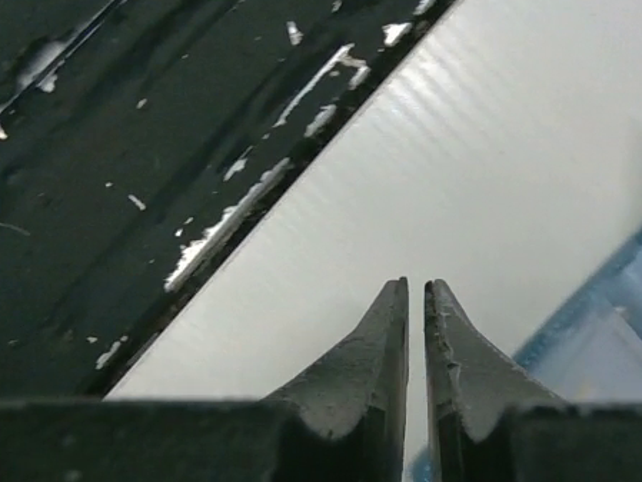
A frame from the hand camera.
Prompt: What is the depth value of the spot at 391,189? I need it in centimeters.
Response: 17.8

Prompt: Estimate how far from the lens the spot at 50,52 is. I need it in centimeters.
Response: 16.6

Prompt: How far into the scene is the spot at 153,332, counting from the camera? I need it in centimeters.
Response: 17.5

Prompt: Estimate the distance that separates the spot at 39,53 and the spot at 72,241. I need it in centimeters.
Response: 4.8

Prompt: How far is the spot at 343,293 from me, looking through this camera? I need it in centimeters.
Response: 17.8

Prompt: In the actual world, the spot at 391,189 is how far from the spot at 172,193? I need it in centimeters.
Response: 5.9

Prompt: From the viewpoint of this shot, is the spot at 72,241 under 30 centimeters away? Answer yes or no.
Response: Yes.

